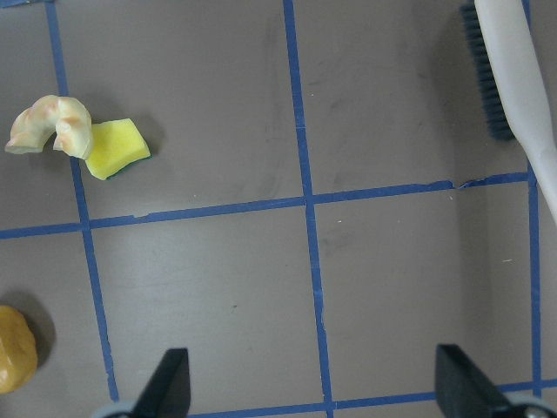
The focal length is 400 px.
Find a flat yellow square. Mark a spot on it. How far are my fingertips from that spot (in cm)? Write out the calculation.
Where the fingertips would meet: pixel (310, 357), depth ≈ 16.0 cm
Flat yellow square: pixel (116, 147), depth ≈ 40.5 cm
Ahead = object depth - fingertip depth = 40.5 - 16.0 = 24.5 cm
Right of the fingertips ≈ -17.9 cm
Down from the fingertips ≈ -11.9 cm
Total distance = √(ahead² + right² + down²) = √(24.5² + (-17.9)² + (-11.9)²) = 32.6 cm
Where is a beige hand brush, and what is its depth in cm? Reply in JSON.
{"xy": [522, 95], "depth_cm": 36.3}
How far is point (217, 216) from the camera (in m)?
0.437
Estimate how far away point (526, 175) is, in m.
0.424
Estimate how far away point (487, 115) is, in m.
0.417
